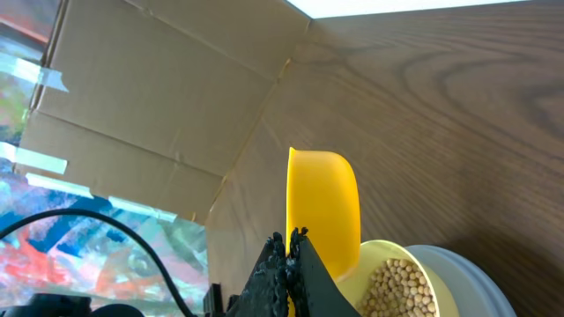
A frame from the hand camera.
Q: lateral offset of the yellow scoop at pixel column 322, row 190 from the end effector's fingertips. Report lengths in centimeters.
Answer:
right 1.7
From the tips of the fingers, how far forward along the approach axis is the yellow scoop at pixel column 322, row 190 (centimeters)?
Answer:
2.6
